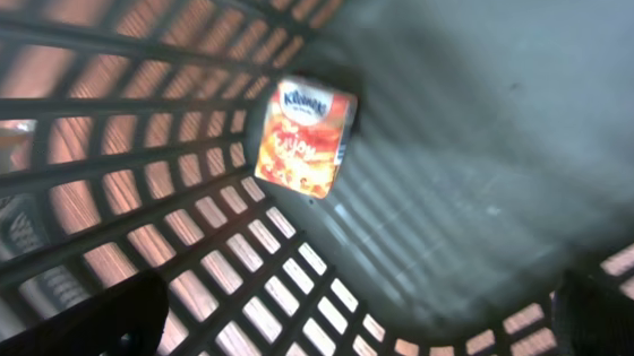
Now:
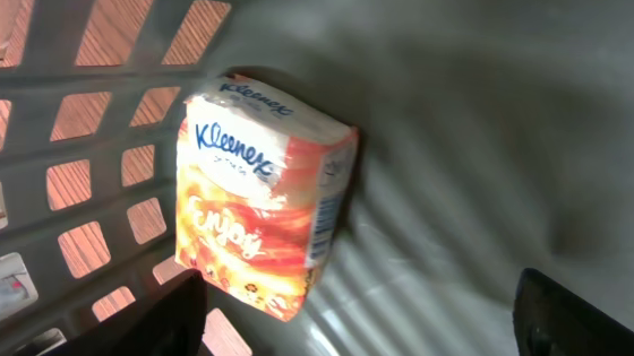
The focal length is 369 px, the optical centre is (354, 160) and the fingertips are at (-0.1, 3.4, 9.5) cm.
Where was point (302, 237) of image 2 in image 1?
[334, 145]
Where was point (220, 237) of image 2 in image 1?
[291, 151]
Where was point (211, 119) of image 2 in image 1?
[293, 88]
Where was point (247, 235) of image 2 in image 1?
[307, 146]
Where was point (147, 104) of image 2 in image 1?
[254, 85]
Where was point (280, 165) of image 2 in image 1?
[329, 106]
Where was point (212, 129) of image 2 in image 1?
[293, 93]
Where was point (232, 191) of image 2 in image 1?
[302, 123]
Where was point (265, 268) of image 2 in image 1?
[314, 165]
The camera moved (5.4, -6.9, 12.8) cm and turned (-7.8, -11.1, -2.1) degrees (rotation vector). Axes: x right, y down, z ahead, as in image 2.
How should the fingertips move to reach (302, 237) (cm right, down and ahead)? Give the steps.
Same point in image 1: (334, 145)
Lens distortion: small
With the camera's turn undone = (334, 145) rotated by (7.8, 11.1, 2.1) degrees = (408, 94)
Parallax in y = 94 − 237 = -143 px
Pixels from centre = 94 − 160 = -66 px
Depth = (focal length × move down − pixels from centre × move ahead) / parallax = (369 × (-6.9) − (-66) × 12.8) / (-143) = (-2546.1 − (-844.8)) / (-143) = -1701.3 / (-143) = 11.9 cm
Right of the camera = (x − centre x) × depth / focal length = (302 − 354) × 11.9 / 369 = -1.7 cm
Down from the camera = (y − centre y) × depth / focal length = (237 − 160) × 11.9 / 369 = 2.5 cm
From the fingertips = (right, down, depth) − fingertips = (-1.7, 2.5, 11.9) − (-0.1, 3.4, 9.5) = (-1.6, -0.9, 2.4) cm
Between the fingers? no
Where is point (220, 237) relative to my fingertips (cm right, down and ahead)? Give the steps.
Same point in image 1: (291, 151)
Lens distortion: small
With the camera's turn undone = (291, 151) rotated by (7.8, 11.1, 2.1) degrees = (364, 100)
Parallax in x = 364 − 220 = 144 px
Pixels from centre = 364 − 354 = 10 px
Depth = (focal length × move right − pixels from centre × move ahead) / parallax = (369 × 5.4 − 10 × 12.8) / 144 = (1992.6 − 128) / 144 = 1864.6 / 144 = 12.9 cm
Right of the camera = (x − centre x) × depth / focal length = (220 − 354) × 12.9 / 369 = -4.7 cm
Down from the camera = (y − centre y) × depth / focal length = (237 − 160) × 12.9 / 369 = 2.7 cm
From the fingertips = (right, down, depth) − fingertips = (-4.7, 2.7, 12.9) − (-0.1, 3.4, 9.5) = (-4.6, -0.7, 3.4) cm
Between the fingers? no
